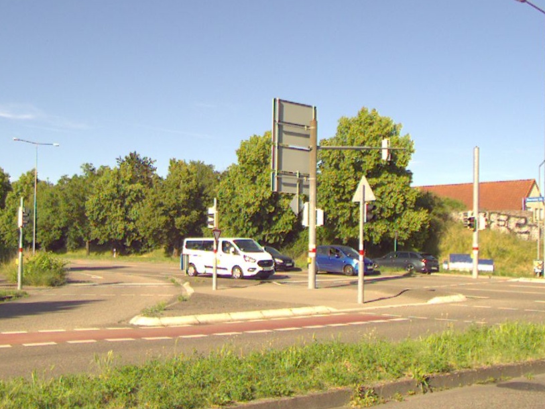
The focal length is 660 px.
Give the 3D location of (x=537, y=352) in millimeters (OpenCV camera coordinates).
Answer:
(3387, 1872, 9369)

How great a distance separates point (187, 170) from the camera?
72.0 meters

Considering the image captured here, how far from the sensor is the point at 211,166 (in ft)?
245

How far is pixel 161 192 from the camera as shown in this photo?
7143 centimetres

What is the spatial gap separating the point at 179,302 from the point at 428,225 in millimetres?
45055

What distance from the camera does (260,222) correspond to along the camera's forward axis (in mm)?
62313

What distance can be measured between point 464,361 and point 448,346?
608mm

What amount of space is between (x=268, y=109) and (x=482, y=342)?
1649 centimetres

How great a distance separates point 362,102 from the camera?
2268 inches

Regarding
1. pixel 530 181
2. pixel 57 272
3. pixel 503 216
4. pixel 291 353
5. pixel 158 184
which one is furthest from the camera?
pixel 530 181

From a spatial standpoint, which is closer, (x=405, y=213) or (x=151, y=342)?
(x=151, y=342)

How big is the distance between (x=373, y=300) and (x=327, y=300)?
1.25 meters

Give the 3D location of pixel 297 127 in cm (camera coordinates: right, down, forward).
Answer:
(86, -286, 2635)

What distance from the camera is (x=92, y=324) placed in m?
12.8

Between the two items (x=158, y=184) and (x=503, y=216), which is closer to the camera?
(x=503, y=216)

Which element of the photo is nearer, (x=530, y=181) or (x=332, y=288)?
(x=332, y=288)

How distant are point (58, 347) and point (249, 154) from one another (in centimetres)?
5320

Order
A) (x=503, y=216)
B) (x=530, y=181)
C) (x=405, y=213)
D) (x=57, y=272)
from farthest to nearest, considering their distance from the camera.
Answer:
(x=530, y=181) → (x=503, y=216) → (x=405, y=213) → (x=57, y=272)

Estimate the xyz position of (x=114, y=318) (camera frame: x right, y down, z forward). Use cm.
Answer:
(-338, 236, 1374)

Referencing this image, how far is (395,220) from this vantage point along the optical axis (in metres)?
55.3

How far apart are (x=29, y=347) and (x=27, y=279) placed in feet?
58.2

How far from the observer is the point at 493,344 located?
30.7ft

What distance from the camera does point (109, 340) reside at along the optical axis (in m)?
10.4
